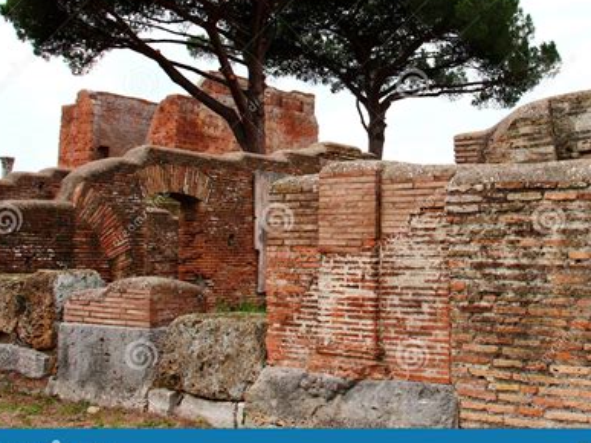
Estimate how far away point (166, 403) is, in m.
5.785
